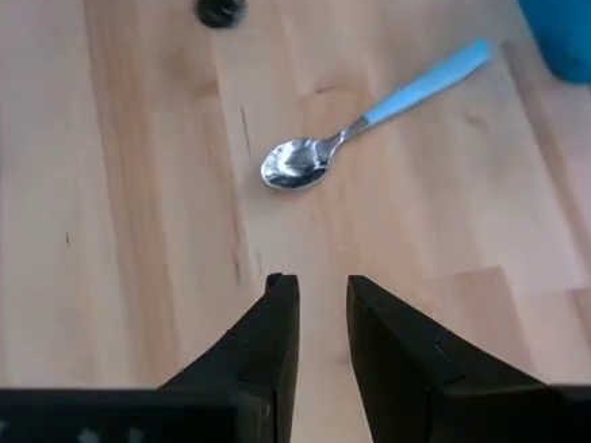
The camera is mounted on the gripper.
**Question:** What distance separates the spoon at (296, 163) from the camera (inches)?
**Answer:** 9.7 inches.

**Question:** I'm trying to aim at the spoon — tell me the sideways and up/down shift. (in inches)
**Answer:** Left by 0.3 inches, up by 0.0 inches.

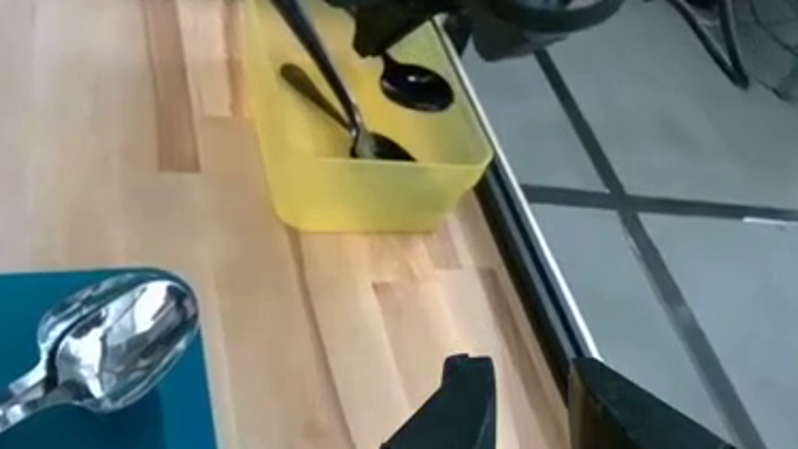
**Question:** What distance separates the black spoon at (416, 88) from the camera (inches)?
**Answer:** 17.1 inches.

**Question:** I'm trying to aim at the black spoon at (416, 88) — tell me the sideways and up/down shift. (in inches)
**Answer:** Left by 2.0 inches, up by 0.6 inches.

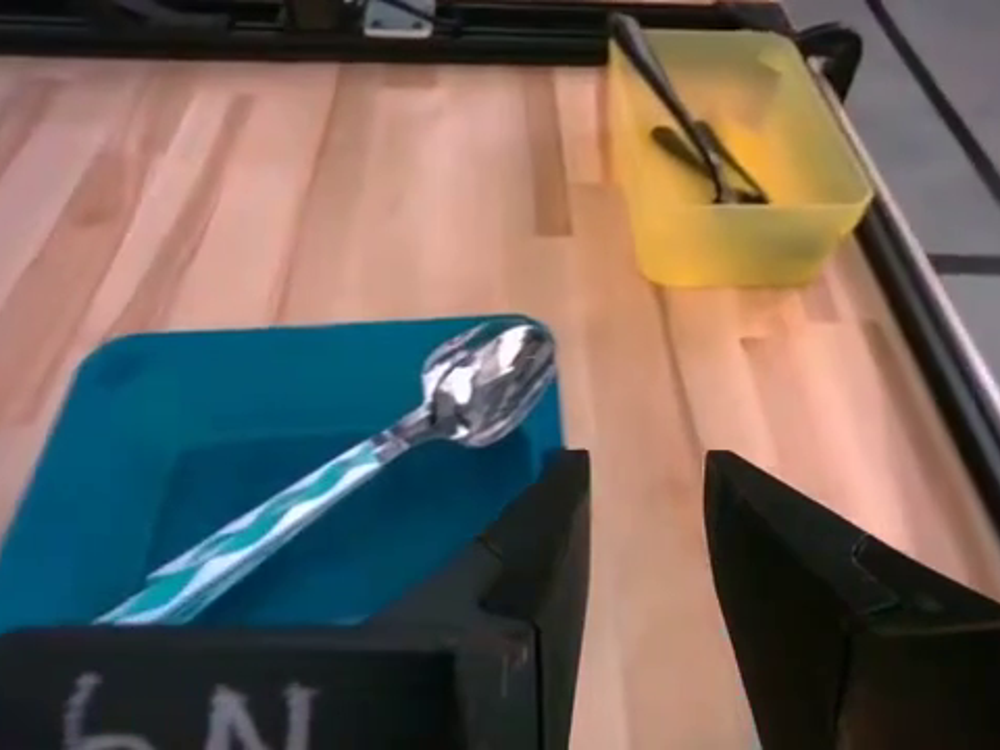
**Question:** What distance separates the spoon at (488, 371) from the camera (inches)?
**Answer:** 10.6 inches.

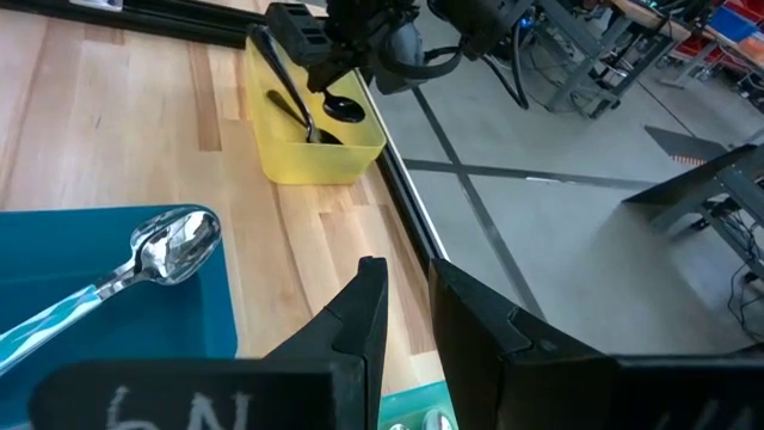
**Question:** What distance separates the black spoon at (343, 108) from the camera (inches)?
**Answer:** 17.3 inches.

